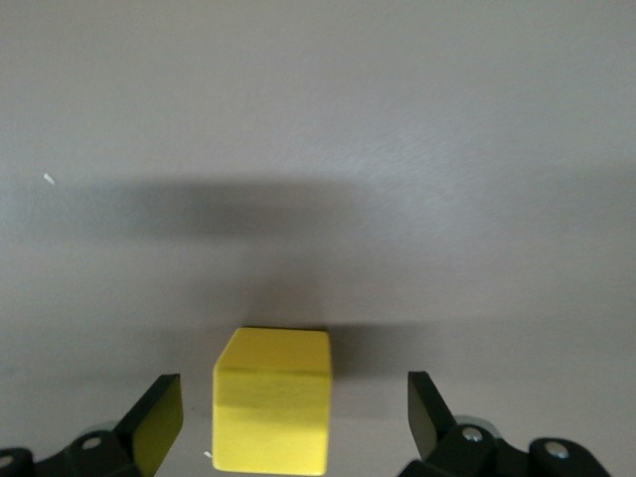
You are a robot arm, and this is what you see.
### Can you tell me how I should move the hand, sideways, vertically and forward or back, to get to the block? Use a full sentence.
To bring the fingertips to the block, the gripper must move 0.009 m to the left, 0.009 m down and 0.002 m back.

